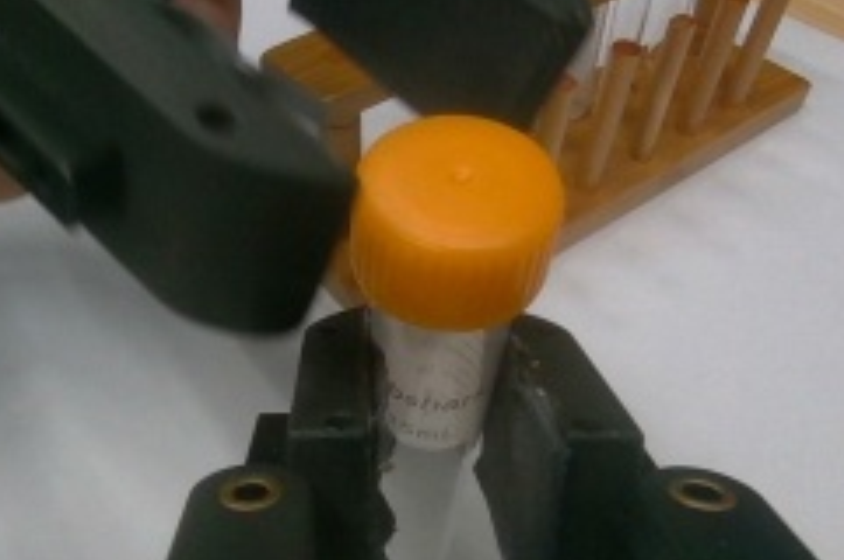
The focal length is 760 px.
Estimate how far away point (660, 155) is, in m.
0.306
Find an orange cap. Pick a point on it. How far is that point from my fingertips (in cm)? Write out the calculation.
Where the fingertips would meet: pixel (416, 379), depth ~ 11.2 cm
Orange cap: pixel (457, 211), depth ~ 5.9 cm
Ahead = object depth - fingertip depth = 5.9 - 11.2 = -5.3 cm
Right of the fingertips ~ -0.1 cm
Down from the fingertips ~ -1.6 cm
Total distance = sqrt(ahead**2 + right**2 + down**2) = sqrt((-5.3)**2 + (-0.1)**2 + (-1.6)**2) = 5.5 cm
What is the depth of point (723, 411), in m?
0.246
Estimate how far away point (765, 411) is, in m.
0.245
